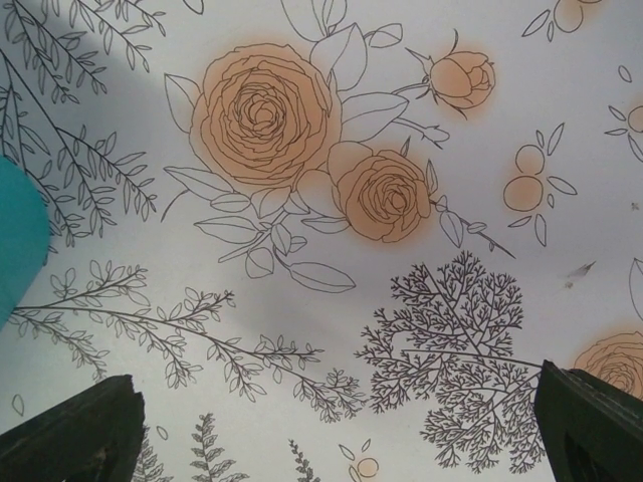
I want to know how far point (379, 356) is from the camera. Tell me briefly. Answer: Depth: 13.6 cm.
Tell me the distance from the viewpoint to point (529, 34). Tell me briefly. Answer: 12.1 cm.
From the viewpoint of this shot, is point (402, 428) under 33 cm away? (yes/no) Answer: yes
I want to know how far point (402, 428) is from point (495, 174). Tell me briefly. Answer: I get 8.7 cm.
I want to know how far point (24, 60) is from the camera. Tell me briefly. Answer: I'd say 11.6 cm.
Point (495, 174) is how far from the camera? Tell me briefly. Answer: 12.8 cm, roughly.
